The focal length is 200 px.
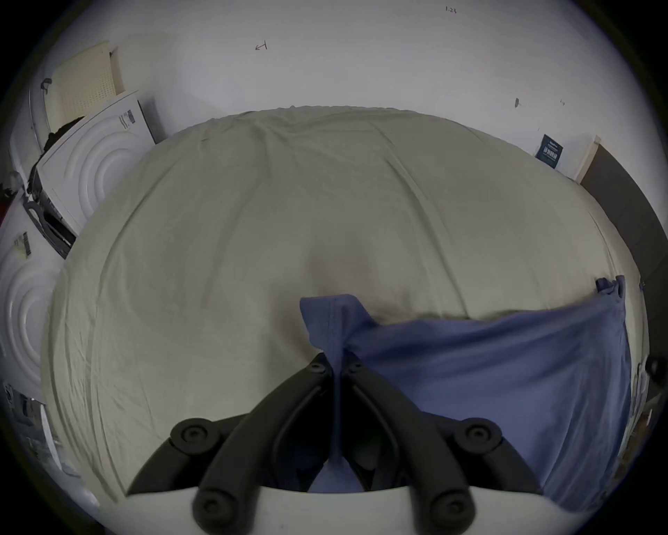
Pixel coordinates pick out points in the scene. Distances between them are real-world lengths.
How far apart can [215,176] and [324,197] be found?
0.611 feet

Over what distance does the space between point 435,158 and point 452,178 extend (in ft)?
0.204

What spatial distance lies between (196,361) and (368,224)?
18.1 centimetres

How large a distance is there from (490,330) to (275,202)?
233mm

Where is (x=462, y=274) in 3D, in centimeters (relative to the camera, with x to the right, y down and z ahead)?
(10.8, 0.5, 14.4)

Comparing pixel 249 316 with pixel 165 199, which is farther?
pixel 165 199

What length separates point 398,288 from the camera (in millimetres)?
140

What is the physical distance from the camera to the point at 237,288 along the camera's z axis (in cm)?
14.3

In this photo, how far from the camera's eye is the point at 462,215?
0.184m

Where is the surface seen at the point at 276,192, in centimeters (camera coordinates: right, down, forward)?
(-6.4, -8.5, 20.4)

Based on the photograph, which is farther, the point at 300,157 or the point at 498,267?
the point at 300,157

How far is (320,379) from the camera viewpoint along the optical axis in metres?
0.081

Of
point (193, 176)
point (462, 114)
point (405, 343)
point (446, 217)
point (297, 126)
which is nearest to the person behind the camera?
point (405, 343)

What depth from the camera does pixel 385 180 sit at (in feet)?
0.701

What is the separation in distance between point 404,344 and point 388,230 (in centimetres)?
9.8

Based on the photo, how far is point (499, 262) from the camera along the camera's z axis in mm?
150

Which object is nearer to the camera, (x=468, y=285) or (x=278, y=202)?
(x=468, y=285)

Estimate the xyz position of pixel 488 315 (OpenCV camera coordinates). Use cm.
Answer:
(12.4, 3.8, 12.4)

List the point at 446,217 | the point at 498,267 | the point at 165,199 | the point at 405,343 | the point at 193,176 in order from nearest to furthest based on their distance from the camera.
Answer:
the point at 405,343 → the point at 498,267 → the point at 446,217 → the point at 165,199 → the point at 193,176

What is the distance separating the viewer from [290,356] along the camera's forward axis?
117mm

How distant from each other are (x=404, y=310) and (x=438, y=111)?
2.609 ft

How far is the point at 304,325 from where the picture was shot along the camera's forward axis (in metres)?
0.124

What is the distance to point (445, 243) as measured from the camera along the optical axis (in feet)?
0.532
